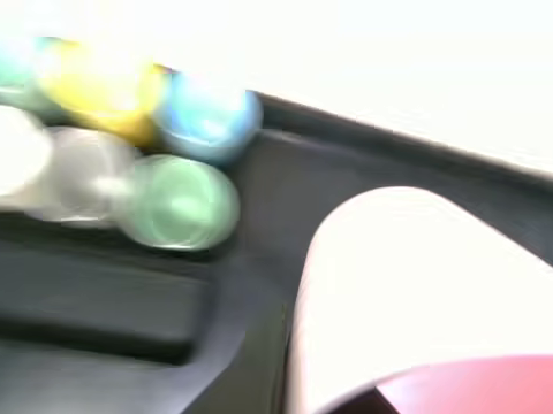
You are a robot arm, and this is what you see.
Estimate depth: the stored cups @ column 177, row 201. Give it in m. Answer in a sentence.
The depth of the stored cups @ column 177, row 201 is 0.320 m.
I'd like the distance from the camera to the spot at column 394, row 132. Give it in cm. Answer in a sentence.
The camera is separated from the spot at column 394, row 132 by 42.4 cm.
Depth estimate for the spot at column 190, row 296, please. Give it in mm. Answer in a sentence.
In this image, the depth of the spot at column 190, row 296 is roughly 372 mm.
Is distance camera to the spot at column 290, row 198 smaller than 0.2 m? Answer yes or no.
no
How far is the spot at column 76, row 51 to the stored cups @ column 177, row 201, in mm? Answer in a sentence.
The distance from the spot at column 76, row 51 to the stored cups @ column 177, row 201 is 168 mm.
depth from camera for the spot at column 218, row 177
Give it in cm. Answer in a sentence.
From the viewpoint of this photo, the spot at column 218, row 177 is 34.1 cm away.
